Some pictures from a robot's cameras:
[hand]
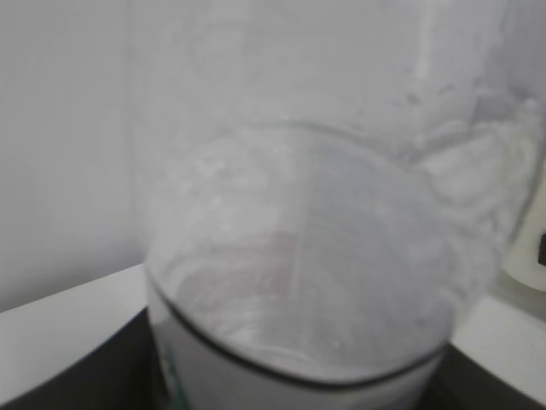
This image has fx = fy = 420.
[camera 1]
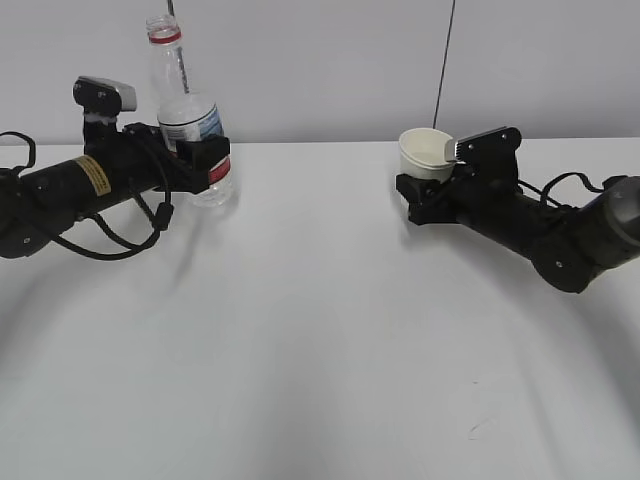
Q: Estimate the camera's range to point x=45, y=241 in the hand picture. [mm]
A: Around 277 mm.
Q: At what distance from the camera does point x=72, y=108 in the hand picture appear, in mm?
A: Looks like 254 mm.
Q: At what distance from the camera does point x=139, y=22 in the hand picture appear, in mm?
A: Depth: 253 mm.
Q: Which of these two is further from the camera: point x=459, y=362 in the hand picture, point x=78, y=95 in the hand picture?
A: Point x=78, y=95 in the hand picture is deeper.
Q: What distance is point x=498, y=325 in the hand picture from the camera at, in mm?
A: Its depth is about 298 mm.
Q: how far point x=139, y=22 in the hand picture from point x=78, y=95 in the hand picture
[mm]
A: They're about 57 mm apart.
